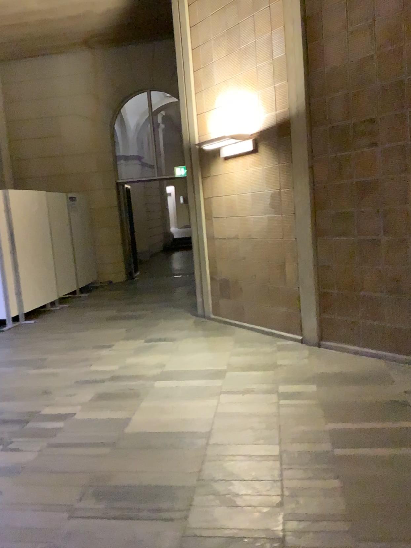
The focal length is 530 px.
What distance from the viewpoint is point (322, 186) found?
16.2 feet

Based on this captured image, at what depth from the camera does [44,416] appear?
3868 mm

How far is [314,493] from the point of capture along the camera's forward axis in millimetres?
2640

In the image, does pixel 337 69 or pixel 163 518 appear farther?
pixel 337 69

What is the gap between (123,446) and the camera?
330 cm

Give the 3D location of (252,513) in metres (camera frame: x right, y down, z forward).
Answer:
(0.22, 1.14, 2.51)

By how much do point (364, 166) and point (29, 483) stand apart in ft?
11.7

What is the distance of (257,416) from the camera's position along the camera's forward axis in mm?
3640

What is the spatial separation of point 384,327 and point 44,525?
325 cm

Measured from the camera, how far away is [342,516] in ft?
7.99

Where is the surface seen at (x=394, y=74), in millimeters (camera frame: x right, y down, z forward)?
(1510, -1598, 4245)

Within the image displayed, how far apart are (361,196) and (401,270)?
28.8 inches

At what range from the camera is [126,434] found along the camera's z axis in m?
3.48

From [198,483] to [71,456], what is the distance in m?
0.87

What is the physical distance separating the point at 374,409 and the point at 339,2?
3392 mm

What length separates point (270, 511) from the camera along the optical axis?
8.27 ft

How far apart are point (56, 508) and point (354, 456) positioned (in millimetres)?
1632

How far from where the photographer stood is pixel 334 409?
144 inches

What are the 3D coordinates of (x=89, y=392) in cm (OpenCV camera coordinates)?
(-96, 98, 434)
